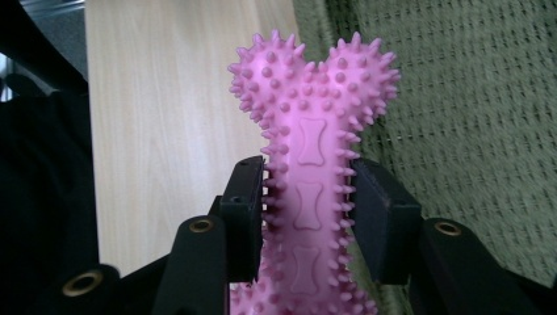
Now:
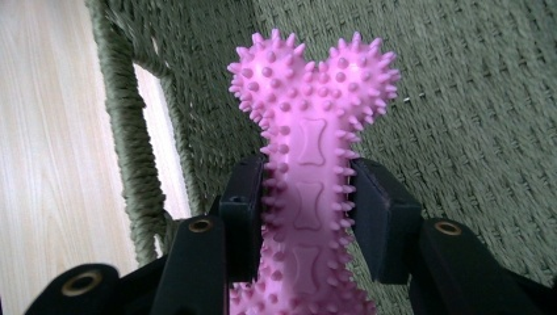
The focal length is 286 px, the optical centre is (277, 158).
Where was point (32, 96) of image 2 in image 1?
[149, 74]
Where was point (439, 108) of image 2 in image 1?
[501, 132]
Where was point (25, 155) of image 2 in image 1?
[137, 123]
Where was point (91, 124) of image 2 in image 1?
[204, 105]
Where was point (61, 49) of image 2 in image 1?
[181, 39]
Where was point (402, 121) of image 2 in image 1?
[473, 138]
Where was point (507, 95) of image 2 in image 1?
[553, 129]
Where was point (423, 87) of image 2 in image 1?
[491, 115]
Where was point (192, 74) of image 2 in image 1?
hidden
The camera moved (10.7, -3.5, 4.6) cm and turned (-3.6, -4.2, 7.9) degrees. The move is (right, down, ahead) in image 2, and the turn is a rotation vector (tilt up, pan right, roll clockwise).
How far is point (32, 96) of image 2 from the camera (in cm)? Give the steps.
Same point in image 1: (149, 74)
Lens distortion: small
Without the rotation = (149, 74) rotated by (3.6, 4.2, -7.9) degrees = (160, 74)
Parallax in x = 160 - 32 = 128 px
Pixels from centre = 160 - 277 = -117 px
Depth = (focal length * move right - pixels from centre * move ahead) / parallax = (286 * 10.7 - (-117) * 4.6) / 128 = (3060.2 - (-538.2)) / 128 = 3598.4 / 128 = 28.1 cm
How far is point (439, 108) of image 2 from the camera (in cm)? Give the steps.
Same point in image 1: (501, 132)
Lens distortion: small
Without the rotation = (501, 132) rotated by (3.6, 4.2, -7.9) degrees = (532, 77)
Parallax in x = 532 - 439 = 93 px
Pixels from centre = 532 - 277 = 255 px
Depth = (focal length * move right - pixels from centre * move ahead) / parallax = (286 * 10.7 - 255 * 4.6) / 93 = (3060.2 - 1173) / 93 = 1887.2 / 93 = 20.3 cm
